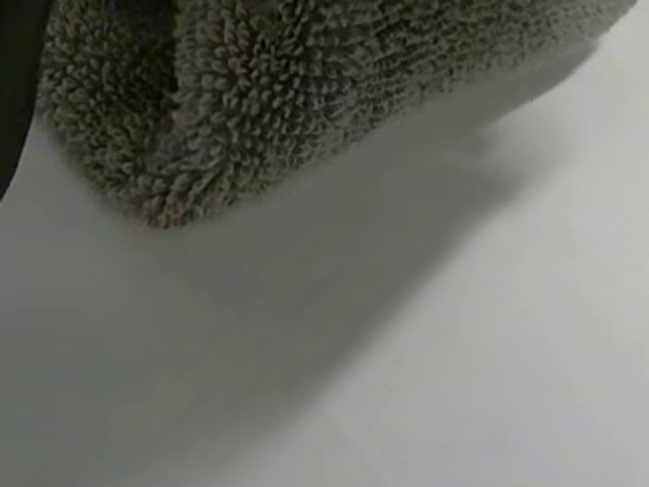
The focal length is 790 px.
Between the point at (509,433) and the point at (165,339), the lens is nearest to the point at (165,339).
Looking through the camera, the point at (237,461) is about 131mm away.
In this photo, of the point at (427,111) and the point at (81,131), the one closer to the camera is the point at (81,131).
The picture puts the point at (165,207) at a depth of 146mm.
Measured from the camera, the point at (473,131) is 220mm away.
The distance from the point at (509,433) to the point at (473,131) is 90mm.
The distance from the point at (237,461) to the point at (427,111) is 117mm.
